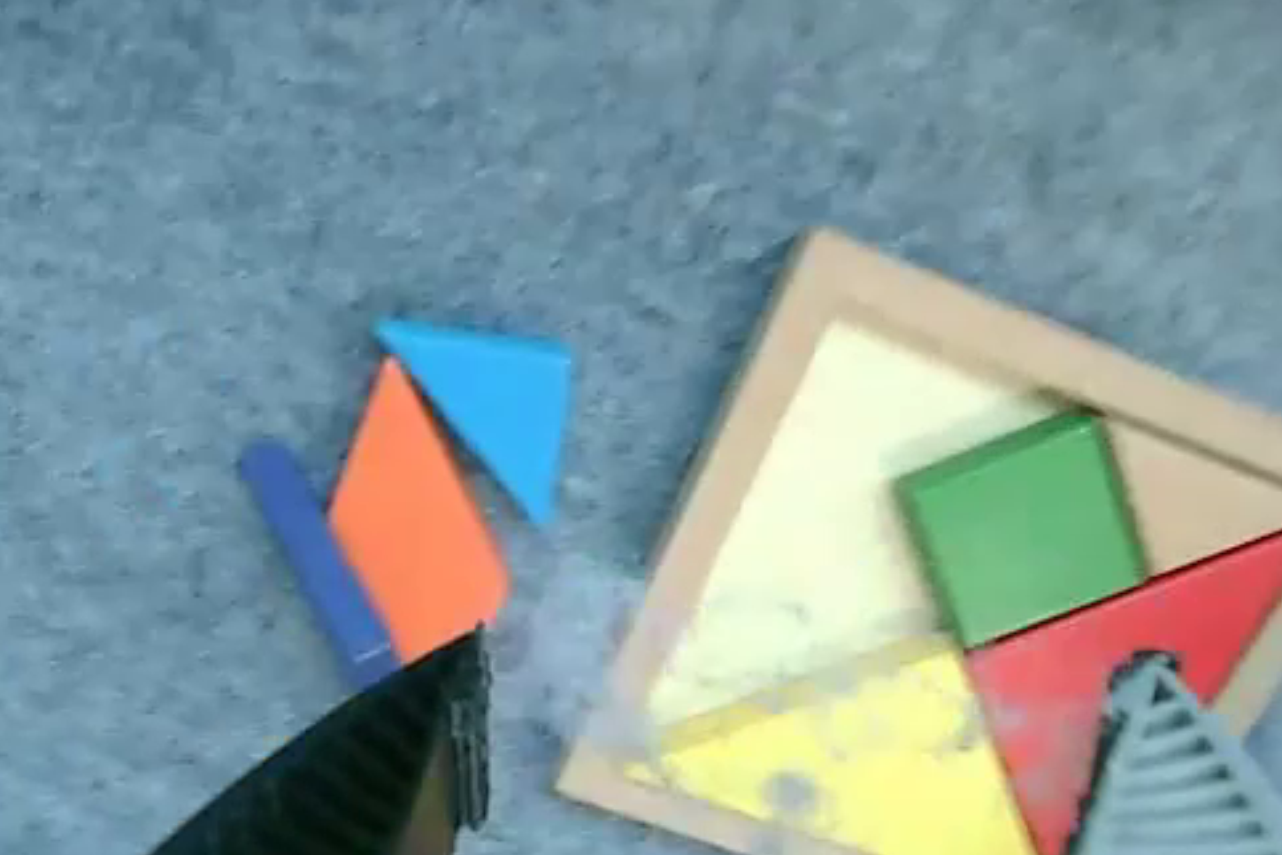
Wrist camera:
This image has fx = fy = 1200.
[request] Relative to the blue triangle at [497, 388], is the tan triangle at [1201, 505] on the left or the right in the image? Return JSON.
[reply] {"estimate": "right"}
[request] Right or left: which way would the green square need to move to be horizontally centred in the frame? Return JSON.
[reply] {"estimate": "left"}
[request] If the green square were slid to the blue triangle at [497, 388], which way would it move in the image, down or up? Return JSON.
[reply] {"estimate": "up"}
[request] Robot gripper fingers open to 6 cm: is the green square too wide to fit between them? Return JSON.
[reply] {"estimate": false}
